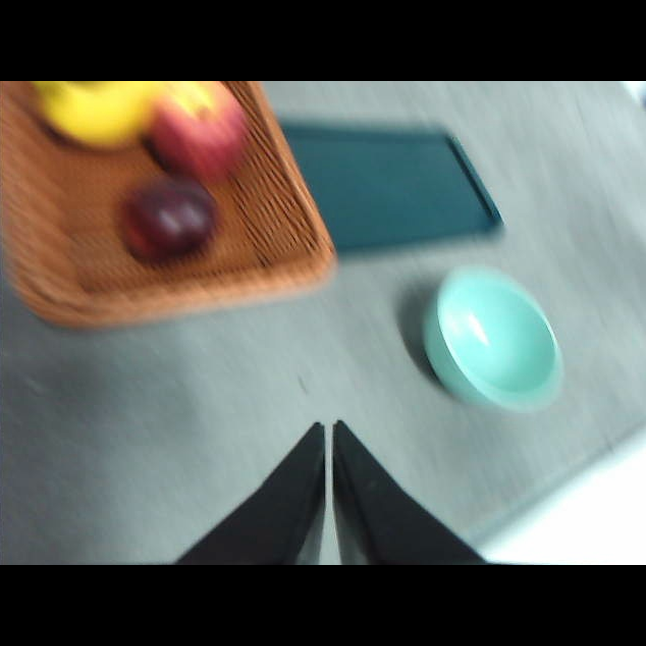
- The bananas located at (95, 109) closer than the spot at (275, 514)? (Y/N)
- N
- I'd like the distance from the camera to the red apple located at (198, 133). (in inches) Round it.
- 13 in
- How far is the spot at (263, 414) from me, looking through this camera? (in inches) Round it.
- 13 in
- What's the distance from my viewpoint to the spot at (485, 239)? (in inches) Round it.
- 20 in
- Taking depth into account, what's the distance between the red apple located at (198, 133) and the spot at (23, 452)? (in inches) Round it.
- 9 in
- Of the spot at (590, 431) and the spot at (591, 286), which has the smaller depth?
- The spot at (590, 431)
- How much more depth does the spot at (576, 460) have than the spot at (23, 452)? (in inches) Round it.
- 6 in
